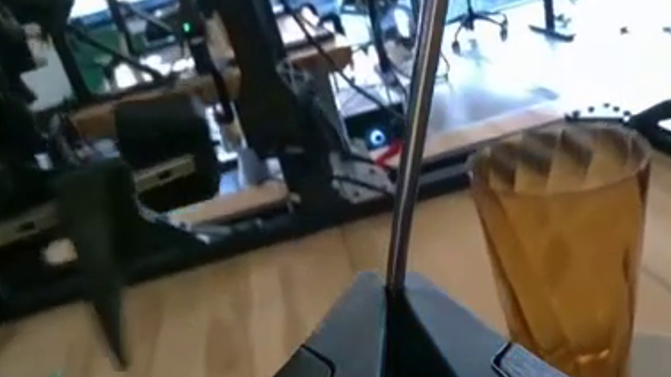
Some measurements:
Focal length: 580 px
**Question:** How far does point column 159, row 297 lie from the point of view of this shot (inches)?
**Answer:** 23.2

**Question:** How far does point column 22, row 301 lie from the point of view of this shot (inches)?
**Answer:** 24.2

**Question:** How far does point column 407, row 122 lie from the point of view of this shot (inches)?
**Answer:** 3.7

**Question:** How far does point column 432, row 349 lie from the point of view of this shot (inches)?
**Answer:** 3.1

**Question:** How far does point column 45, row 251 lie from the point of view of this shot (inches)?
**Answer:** 10.0

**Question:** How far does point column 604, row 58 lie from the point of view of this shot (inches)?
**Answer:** 143.3

